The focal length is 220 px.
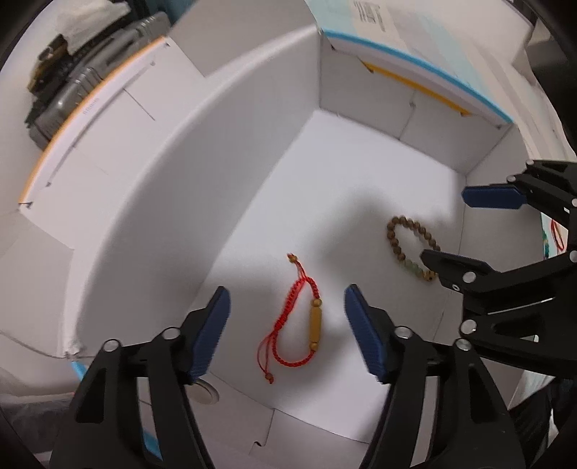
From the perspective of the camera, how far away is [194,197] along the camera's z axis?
15.2cm

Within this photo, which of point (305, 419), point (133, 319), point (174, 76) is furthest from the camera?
point (174, 76)

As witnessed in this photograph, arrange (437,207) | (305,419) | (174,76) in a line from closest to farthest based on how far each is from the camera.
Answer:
(305,419) < (437,207) < (174,76)

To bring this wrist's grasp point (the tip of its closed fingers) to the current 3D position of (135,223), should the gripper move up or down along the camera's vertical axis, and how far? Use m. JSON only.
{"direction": "up", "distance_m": 0.043}

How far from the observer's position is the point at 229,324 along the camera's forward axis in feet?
0.609

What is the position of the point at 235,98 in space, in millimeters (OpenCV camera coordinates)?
(-38, -103, 138)

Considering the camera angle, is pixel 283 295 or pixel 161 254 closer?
pixel 161 254

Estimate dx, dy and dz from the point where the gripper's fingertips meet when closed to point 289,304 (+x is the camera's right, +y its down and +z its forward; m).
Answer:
(0.003, 0.024, 0.057)

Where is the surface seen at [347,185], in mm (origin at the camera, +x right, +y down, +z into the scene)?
(64, -54, 222)

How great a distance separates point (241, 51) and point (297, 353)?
374 mm

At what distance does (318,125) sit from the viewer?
0.251 meters

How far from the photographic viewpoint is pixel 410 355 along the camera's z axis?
6.1 cm

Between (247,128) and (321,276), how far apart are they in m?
0.145

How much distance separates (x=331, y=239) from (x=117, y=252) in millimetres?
174

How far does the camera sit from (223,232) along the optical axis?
211 millimetres

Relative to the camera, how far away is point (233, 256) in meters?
0.206

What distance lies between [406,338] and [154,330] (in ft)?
0.626

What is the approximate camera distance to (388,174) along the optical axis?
225 millimetres

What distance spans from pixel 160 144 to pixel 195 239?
0.090 m

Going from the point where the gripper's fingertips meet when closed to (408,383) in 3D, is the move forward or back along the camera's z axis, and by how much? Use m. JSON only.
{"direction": "back", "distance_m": 0.081}

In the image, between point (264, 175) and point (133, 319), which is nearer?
point (133, 319)

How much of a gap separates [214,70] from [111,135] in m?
0.195

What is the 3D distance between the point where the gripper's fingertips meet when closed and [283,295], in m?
0.062

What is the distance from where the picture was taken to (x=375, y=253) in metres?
0.198

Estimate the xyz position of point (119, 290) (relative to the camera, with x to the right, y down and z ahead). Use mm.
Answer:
(-107, 34, 109)

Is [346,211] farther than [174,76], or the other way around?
[174,76]

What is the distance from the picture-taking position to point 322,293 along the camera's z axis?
0.622ft
